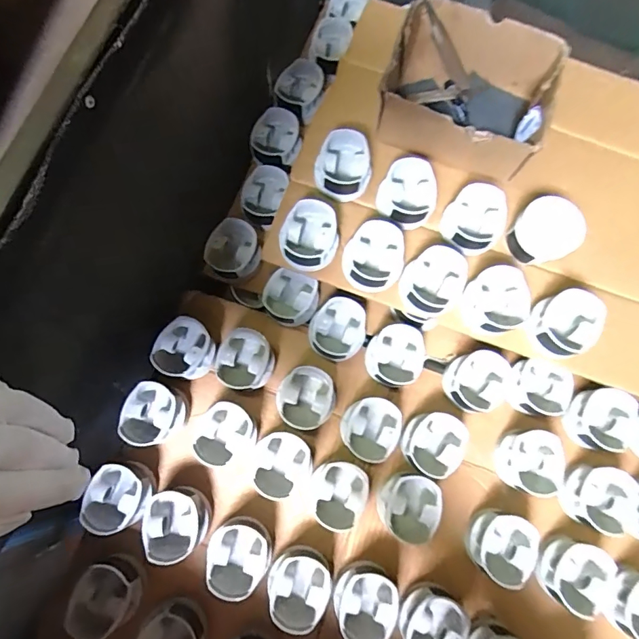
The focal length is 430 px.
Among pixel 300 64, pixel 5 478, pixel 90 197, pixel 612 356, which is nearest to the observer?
pixel 5 478

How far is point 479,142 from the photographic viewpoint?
524mm

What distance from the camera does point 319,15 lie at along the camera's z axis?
71.2 cm

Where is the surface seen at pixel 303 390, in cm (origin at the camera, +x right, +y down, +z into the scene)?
(-2.1, 9.4, 57.4)

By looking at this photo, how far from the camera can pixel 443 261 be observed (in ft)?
1.77

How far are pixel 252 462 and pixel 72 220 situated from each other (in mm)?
356

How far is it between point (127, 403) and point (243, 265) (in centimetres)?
22.8

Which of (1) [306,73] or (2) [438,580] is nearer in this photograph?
(2) [438,580]

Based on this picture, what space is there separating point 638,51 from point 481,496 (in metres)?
1.16

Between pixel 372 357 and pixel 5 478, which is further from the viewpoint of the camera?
pixel 372 357

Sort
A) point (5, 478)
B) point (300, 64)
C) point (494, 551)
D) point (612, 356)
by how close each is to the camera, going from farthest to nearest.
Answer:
point (300, 64), point (612, 356), point (494, 551), point (5, 478)

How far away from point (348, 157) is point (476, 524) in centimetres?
49.9

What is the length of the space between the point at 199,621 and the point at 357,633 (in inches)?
7.11

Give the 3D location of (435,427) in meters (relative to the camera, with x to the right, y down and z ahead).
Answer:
(0.147, 0.137, 0.551)

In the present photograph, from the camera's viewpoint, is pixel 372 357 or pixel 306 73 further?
pixel 306 73

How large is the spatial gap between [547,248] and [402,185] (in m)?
0.20

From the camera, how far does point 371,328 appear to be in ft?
2.03

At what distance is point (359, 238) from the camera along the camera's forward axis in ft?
1.77

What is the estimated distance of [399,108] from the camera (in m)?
0.55

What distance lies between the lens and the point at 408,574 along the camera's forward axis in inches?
21.32

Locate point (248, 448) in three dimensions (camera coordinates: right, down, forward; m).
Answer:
(-0.091, 0.166, 0.561)

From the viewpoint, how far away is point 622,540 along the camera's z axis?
554 mm

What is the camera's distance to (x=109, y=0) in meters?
0.30
